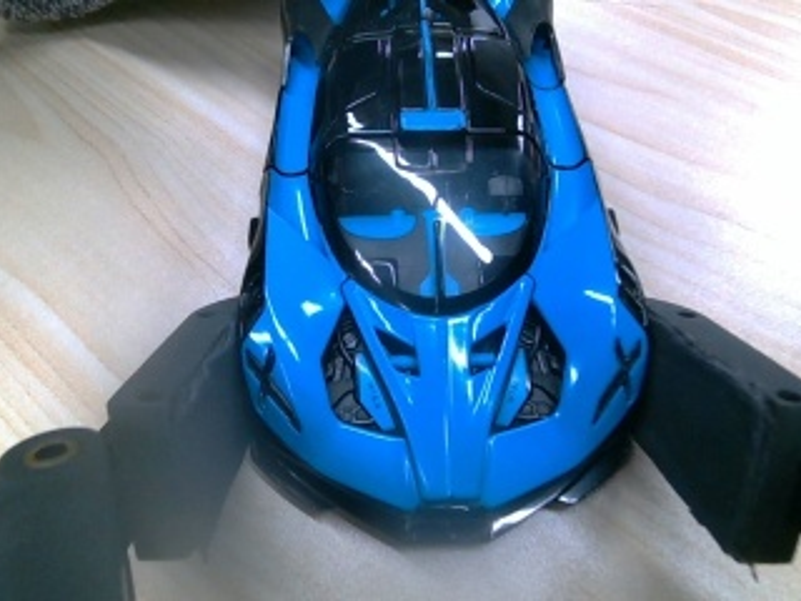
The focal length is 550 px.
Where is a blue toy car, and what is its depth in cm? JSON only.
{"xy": [444, 351], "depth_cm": 7.5}
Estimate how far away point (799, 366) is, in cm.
10.8
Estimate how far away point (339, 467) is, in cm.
7.1
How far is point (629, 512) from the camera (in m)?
0.10
